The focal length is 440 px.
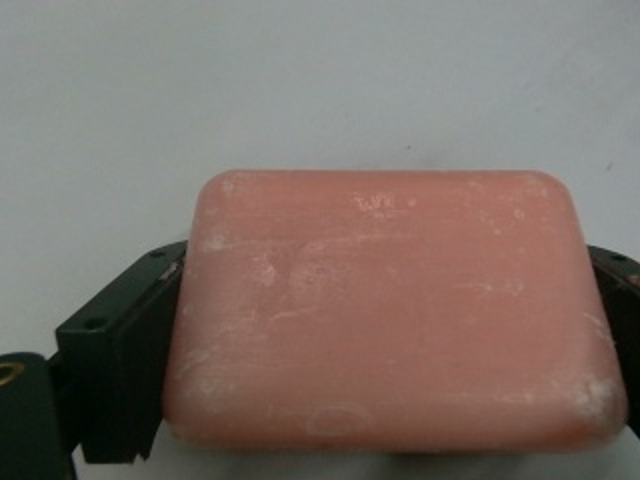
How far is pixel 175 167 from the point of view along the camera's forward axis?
125mm

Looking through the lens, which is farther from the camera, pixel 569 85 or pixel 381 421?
pixel 569 85

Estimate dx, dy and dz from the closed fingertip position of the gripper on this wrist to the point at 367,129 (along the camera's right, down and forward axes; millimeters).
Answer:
(0, -41, 17)

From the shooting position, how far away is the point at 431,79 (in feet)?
0.456

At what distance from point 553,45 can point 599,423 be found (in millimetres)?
131

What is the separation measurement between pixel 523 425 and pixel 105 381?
0.063m

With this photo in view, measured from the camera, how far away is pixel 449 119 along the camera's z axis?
0.131 metres

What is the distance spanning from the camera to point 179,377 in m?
0.070

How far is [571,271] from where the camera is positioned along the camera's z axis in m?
0.074

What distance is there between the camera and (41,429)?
0.052m

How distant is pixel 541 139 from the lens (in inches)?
5.01

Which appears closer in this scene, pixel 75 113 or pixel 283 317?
pixel 283 317

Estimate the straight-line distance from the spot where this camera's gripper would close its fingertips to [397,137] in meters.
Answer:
0.042

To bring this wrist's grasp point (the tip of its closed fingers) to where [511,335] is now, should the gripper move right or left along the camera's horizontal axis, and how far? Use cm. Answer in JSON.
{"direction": "right", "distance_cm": 1.7}

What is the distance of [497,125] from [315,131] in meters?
0.055

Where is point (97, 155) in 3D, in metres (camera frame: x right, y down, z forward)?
(-0.064, -0.025, 0.127)

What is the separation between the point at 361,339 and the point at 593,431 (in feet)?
0.123

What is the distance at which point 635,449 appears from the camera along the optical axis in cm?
7.7

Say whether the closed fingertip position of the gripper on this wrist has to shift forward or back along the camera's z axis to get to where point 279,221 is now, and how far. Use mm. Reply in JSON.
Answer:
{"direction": "back", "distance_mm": 33}

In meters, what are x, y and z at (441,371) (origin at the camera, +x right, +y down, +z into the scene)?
(0.019, 0.020, 0.067)

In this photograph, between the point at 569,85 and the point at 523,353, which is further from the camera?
the point at 569,85

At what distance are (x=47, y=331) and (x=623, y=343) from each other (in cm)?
12.1

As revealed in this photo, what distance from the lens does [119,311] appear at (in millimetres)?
68

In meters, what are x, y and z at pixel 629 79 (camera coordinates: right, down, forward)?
(0.102, -0.053, 0.138)

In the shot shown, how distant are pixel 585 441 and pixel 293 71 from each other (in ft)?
0.411
